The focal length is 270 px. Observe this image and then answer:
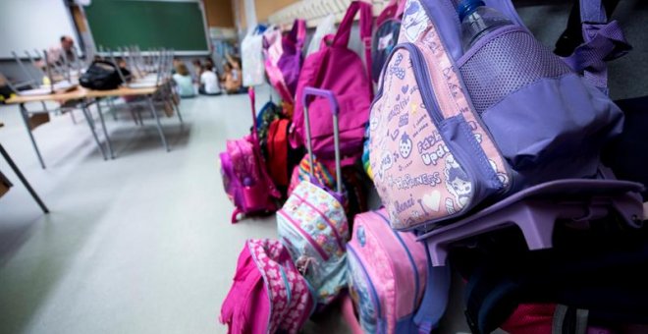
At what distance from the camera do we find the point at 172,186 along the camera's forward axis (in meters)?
1.88

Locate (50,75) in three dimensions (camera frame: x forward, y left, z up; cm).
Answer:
(205, 209, 70)

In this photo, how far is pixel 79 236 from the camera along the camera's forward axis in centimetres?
140

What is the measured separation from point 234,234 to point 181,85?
4.35 metres

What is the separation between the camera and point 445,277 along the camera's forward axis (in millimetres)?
649

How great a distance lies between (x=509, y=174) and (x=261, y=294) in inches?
26.6

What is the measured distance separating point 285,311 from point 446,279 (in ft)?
1.51

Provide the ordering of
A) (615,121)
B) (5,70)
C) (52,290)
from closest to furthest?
(615,121) → (52,290) → (5,70)

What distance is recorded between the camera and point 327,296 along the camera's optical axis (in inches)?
36.4

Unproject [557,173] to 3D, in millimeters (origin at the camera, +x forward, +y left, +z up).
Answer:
(341, -296, -8)

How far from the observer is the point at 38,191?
1827 millimetres

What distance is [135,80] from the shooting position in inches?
109

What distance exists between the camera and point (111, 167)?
2.18 meters

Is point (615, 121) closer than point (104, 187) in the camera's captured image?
Yes

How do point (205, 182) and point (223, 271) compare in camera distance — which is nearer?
point (223, 271)

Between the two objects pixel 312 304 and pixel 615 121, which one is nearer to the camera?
pixel 615 121

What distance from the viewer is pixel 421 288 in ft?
2.21

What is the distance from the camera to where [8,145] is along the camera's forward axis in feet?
8.50

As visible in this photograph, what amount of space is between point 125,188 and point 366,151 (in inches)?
71.5

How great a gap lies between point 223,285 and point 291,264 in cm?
39

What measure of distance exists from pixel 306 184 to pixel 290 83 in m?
0.64

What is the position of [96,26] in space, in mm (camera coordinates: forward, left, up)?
(5258, 4454, 2761)

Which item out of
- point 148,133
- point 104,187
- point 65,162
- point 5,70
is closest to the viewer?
point 104,187
